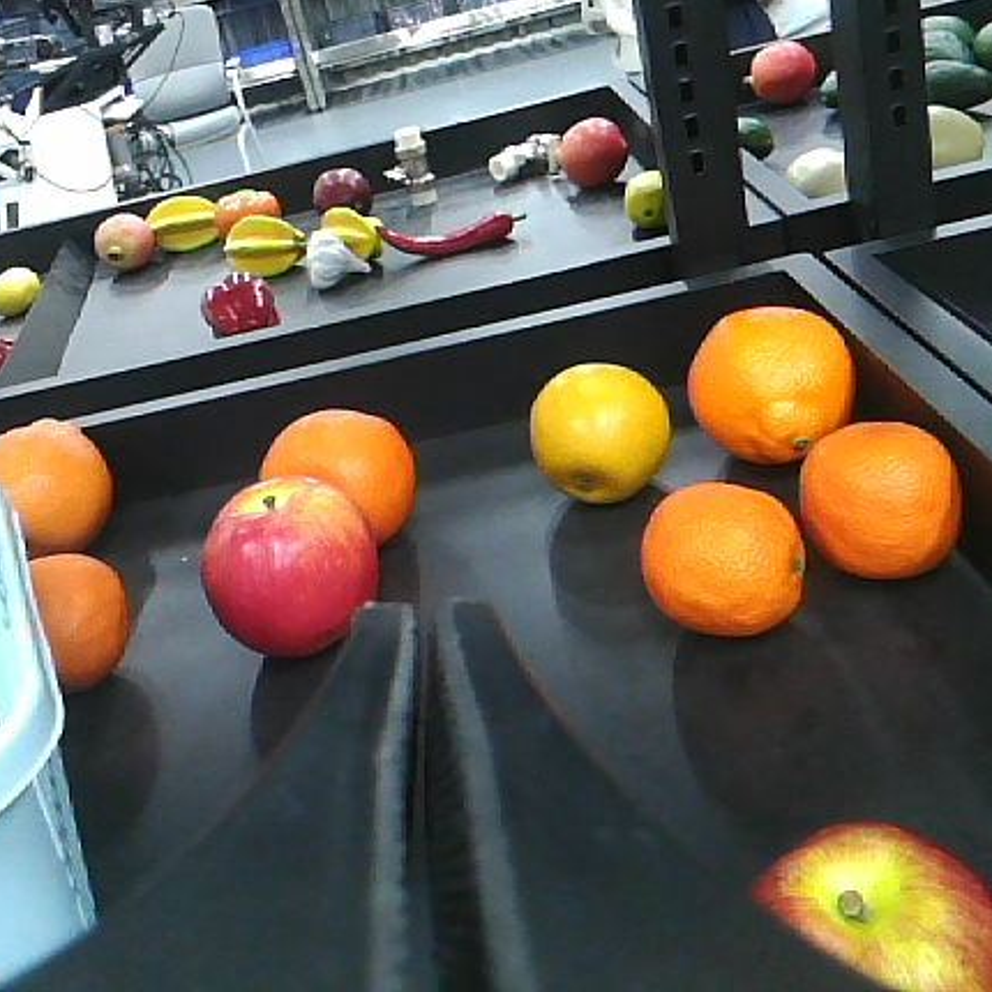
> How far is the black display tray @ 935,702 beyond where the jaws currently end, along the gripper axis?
Approximately 302 millimetres.
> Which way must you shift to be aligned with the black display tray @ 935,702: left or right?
Right.
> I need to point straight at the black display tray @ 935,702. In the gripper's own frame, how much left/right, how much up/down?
Right 220 millimetres; down 221 millimetres.
